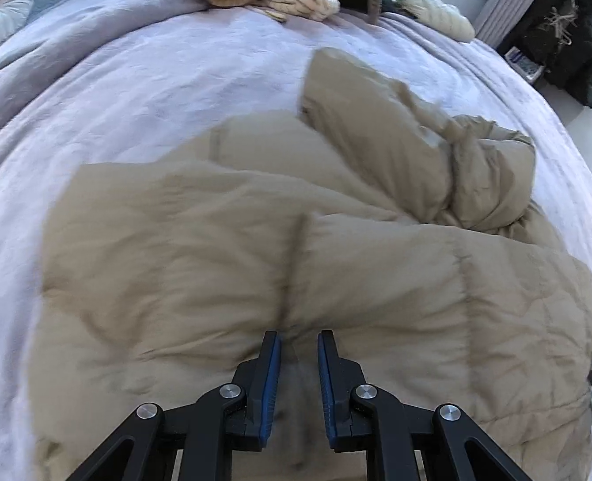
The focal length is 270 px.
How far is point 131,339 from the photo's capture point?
0.352 ft

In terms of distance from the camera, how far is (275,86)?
0.266m

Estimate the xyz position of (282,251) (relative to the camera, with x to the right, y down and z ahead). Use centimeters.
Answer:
(-0.6, 0.5, 12.8)

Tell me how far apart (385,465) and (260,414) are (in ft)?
0.120

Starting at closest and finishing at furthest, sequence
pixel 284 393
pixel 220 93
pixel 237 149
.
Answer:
pixel 284 393 → pixel 237 149 → pixel 220 93

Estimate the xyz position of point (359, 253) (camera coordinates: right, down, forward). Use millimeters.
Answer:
(29, 6, 122)

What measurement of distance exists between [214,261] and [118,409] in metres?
0.087

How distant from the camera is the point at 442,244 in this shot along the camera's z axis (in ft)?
0.439

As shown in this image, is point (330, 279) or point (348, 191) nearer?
point (330, 279)

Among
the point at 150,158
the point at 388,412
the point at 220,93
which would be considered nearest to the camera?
the point at 388,412

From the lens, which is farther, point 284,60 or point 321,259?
point 284,60

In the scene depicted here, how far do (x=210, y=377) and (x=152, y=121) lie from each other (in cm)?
23.4

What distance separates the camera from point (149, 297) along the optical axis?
113 millimetres

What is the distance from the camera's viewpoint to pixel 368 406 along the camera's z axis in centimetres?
6.4

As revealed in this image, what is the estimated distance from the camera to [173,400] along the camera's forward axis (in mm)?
98

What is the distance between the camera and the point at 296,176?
15.2 cm

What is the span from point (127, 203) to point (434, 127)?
0.792 ft

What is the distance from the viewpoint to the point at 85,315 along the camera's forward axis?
0.106 metres

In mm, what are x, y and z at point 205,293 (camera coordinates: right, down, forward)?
(-41, 24, 118)

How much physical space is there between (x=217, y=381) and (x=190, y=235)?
0.069 metres

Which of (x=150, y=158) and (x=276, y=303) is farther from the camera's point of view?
(x=150, y=158)

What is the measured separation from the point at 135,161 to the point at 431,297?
23.7 cm

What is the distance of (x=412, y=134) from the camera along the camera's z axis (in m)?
0.166
